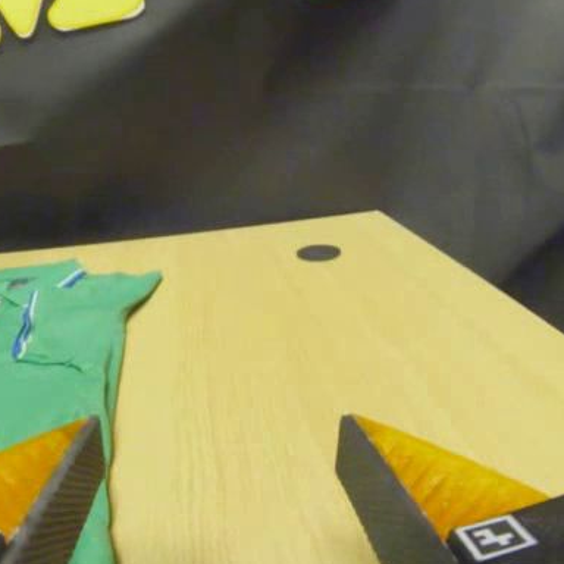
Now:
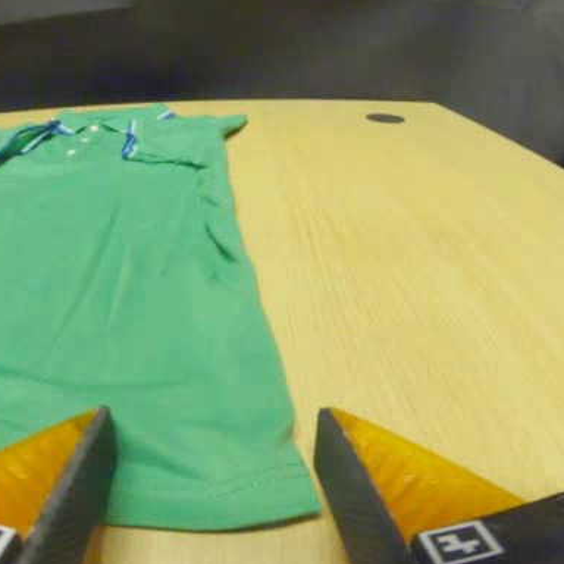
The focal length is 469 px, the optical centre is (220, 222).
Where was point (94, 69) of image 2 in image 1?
[6, 207]
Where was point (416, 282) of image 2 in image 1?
[318, 559]
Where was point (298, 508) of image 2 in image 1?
out of view
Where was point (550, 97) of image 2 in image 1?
[508, 188]
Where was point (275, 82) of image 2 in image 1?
[198, 209]
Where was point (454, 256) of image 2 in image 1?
hidden
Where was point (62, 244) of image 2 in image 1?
out of view
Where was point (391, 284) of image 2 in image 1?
out of view
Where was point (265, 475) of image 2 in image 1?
out of view
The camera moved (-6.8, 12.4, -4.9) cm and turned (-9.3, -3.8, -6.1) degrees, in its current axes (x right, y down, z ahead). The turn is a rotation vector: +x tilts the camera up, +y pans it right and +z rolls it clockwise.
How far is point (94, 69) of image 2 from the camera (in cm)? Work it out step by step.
Same point in image 1: (6, 207)
Lens distortion: too large to triangulate
Depth ≈ 74.2 cm
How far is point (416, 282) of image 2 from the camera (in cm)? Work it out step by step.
Same point in image 1: (318, 559)
Lens distortion: too large to triangulate
Depth ≈ 24.3 cm
